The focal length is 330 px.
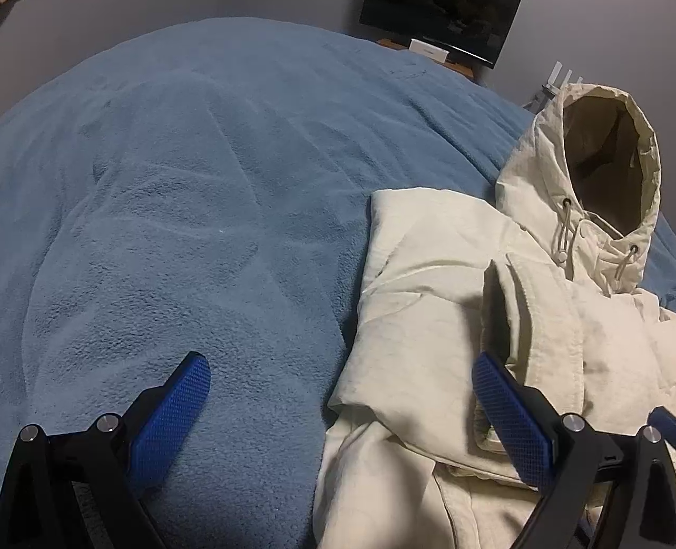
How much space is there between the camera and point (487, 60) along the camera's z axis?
1.23m

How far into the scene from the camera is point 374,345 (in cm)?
18.1

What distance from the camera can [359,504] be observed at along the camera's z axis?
0.11m

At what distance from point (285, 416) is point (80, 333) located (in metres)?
0.10

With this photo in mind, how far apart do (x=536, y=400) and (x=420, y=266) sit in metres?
0.17

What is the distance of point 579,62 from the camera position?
1.05m

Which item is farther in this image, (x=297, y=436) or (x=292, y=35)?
(x=292, y=35)

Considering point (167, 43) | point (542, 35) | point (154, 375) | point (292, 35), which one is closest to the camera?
point (154, 375)

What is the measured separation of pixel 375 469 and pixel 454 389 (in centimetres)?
6.3

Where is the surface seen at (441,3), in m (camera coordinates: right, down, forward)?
(0.487, -1.276, 1.084)

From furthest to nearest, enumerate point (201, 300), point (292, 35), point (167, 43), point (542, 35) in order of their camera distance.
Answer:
point (542, 35) > point (292, 35) > point (167, 43) > point (201, 300)

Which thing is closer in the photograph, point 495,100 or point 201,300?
point 201,300

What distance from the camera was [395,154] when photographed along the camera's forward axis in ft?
1.31

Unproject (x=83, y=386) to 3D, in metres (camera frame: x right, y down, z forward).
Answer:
(-0.106, 0.047, 0.099)

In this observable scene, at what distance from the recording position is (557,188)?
33.2 centimetres

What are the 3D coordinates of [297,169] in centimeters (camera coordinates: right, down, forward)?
(-4.1, -10.8, 32.1)

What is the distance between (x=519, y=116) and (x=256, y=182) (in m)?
0.74

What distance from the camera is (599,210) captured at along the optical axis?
398mm

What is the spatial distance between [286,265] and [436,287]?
11.6 cm

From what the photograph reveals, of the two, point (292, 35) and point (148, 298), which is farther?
point (292, 35)

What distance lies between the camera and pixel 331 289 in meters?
0.26

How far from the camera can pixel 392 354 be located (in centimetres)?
17.3

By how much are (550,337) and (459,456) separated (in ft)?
0.24
